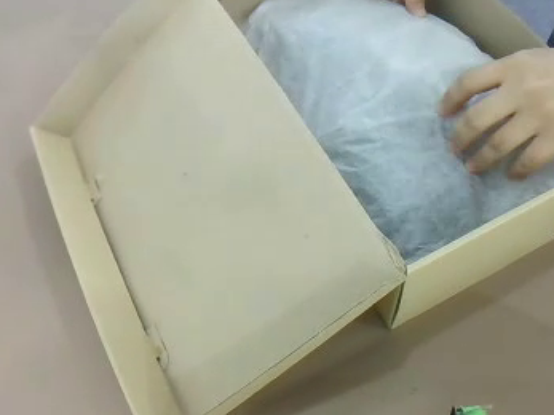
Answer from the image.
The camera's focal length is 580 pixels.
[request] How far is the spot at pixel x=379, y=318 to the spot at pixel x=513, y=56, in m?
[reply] Approximately 0.226 m
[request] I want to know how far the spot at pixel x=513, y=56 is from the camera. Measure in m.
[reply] Approximately 0.378 m
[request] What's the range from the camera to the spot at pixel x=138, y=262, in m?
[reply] Approximately 0.487 m
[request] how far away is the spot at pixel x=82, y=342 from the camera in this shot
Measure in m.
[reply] Approximately 0.464 m
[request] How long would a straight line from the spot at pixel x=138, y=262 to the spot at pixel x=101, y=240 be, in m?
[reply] Approximately 0.044 m
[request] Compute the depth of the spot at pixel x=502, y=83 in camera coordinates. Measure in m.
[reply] Approximately 0.381 m
